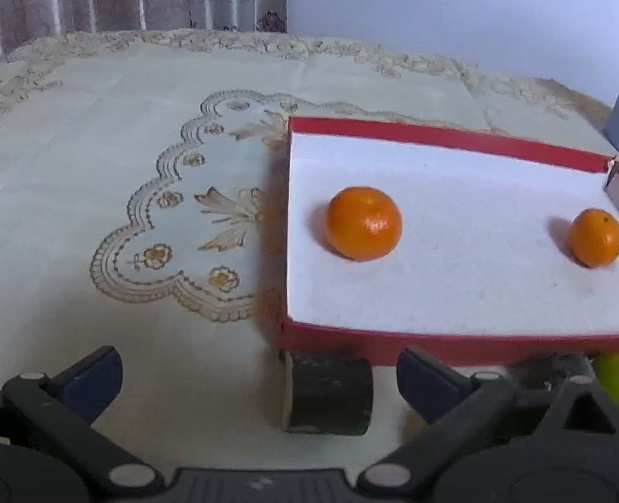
the point at <269, 208> / the point at <277, 231> distance (cm): 2.4
depth to the point at <241, 434> (cm): 17.3
range to the point at <269, 208> (cm): 28.3
Distance (the point at <44, 83>, the point at <478, 258>) (cm): 48.6
which nearer the point at <385, 105> vs the point at <105, 385>: point at <105, 385>
the point at <478, 258> distance from lens (cm): 26.5
